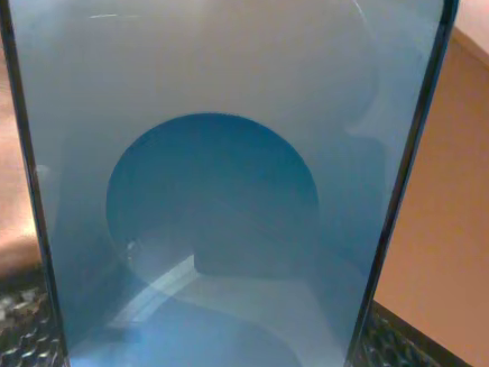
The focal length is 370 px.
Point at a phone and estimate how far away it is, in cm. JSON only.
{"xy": [222, 102], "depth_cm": 6.6}
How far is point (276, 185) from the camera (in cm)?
7.3
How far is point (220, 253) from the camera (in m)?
0.081
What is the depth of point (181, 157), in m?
0.072
